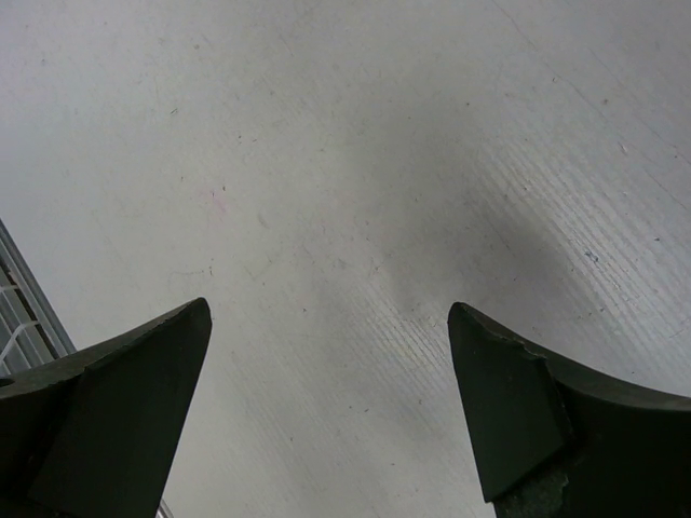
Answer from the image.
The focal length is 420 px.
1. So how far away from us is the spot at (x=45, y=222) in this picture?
348 millimeters
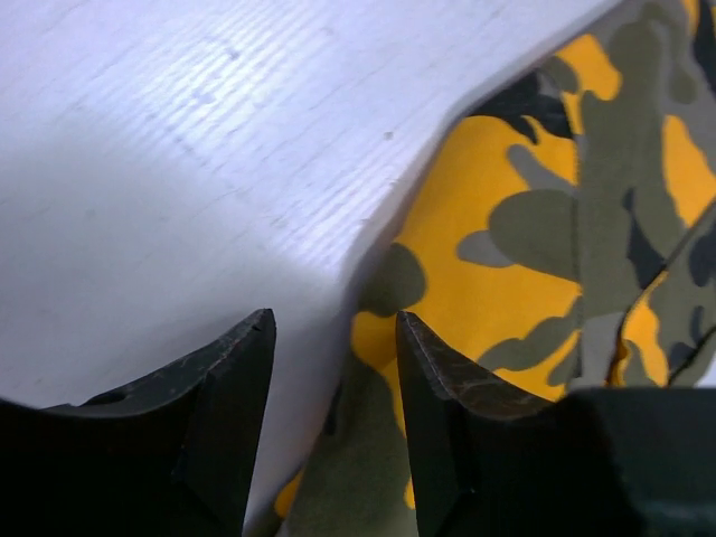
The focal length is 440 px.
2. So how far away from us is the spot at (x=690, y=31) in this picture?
225 millimeters
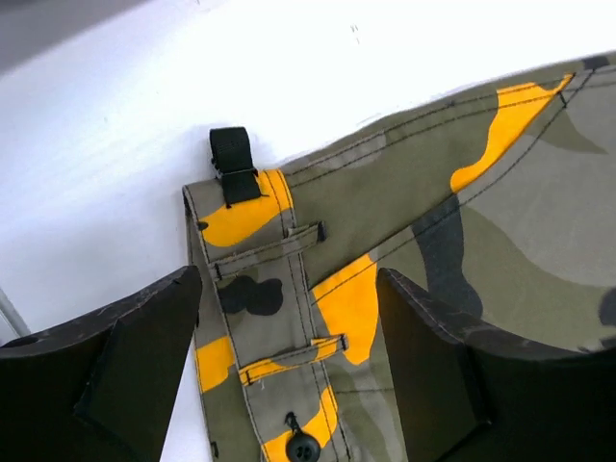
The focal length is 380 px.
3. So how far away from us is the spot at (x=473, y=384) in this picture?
65 millimeters
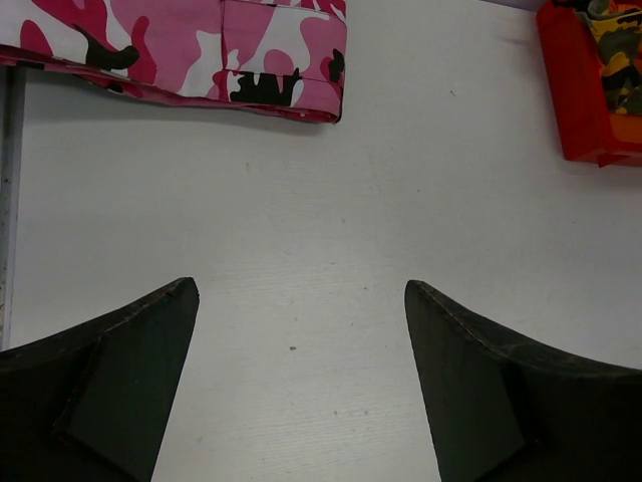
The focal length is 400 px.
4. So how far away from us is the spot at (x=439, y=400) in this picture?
107 millimeters
